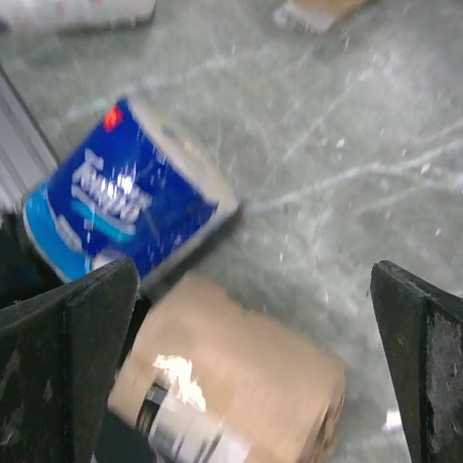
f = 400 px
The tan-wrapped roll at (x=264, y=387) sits 10.5 centimeters from the gripper's fingertips.
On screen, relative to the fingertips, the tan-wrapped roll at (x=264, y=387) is lower.
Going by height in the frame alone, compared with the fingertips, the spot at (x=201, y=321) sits lower.
